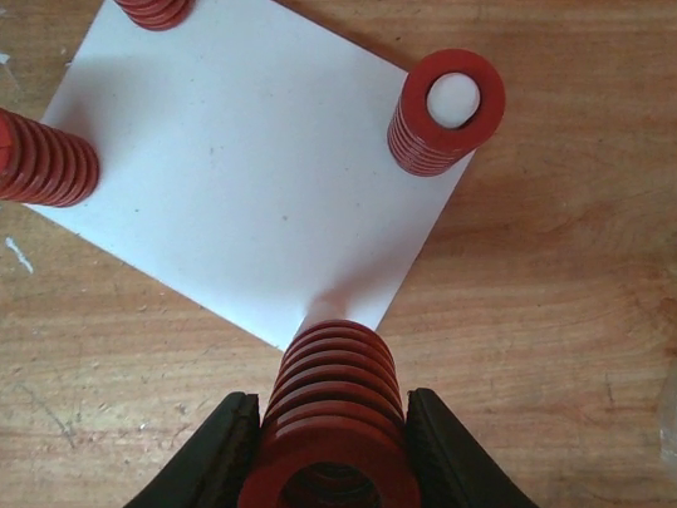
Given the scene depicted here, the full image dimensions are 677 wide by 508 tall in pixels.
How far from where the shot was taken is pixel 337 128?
0.627 feet

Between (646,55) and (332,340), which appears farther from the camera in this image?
(646,55)

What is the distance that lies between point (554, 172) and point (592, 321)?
65mm

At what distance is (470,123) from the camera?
139 millimetres

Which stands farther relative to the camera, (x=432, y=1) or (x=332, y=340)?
(x=432, y=1)

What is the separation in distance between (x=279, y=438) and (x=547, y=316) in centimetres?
16.0

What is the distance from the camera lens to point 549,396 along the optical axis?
20.8 cm

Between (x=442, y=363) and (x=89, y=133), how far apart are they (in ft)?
0.57

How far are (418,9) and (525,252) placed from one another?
0.11 metres

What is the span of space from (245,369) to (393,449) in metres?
0.14

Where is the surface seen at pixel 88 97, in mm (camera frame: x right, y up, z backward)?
(-101, 63, -193)

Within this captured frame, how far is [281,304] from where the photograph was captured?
0.635 feet

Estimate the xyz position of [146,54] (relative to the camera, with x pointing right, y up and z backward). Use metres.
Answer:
(-0.077, 0.080, -0.192)

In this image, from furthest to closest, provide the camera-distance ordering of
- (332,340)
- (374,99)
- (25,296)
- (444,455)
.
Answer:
(25,296) > (374,99) > (332,340) > (444,455)

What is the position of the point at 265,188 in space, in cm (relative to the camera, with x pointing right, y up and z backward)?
(-2.9, 2.6, -19.2)

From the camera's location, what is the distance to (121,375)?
211 millimetres

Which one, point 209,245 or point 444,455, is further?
point 209,245

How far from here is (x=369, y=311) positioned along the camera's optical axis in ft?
0.63

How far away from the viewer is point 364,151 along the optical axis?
191 mm

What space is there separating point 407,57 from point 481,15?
3.6 cm

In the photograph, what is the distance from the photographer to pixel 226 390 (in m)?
0.21

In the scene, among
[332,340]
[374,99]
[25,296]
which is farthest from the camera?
[25,296]

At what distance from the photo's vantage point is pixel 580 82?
0.20 m
